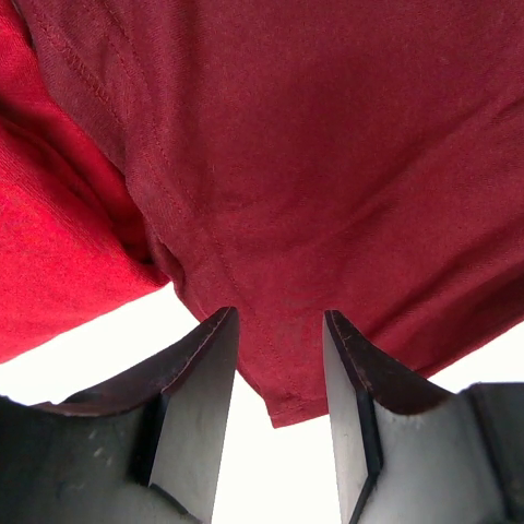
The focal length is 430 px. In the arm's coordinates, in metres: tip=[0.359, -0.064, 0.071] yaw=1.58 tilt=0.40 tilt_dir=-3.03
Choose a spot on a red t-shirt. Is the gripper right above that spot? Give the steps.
Red t-shirt: pixel (420, 168)
Spot straight below the gripper: (290, 251)
Error right in the picture ≈ 0.053 m
Error up in the picture ≈ 0.040 m
Picture right, in the arm's axes = (cos(yaw), sin(yaw)) = (cos(1.58), sin(1.58)) = (-0.009, 1.000)
Picture up, in the arm's axes = (-sin(yaw), cos(yaw)) = (-1.000, -0.009)
Move = error right × picture right + error up × picture up = 0.053 × (-0.009, 1.000) + 0.040 × (-1.000, -0.009) = (-0.040, 0.053) m
Target = tip + move = (0.359, -0.064) + (-0.040, 0.053) = (0.319, -0.011) m
Distance to move = √((-0.040)² + 0.053²) = 0.066 m
Lined up (within 0.02 m)? 0.066 ≥ 0.02, so no
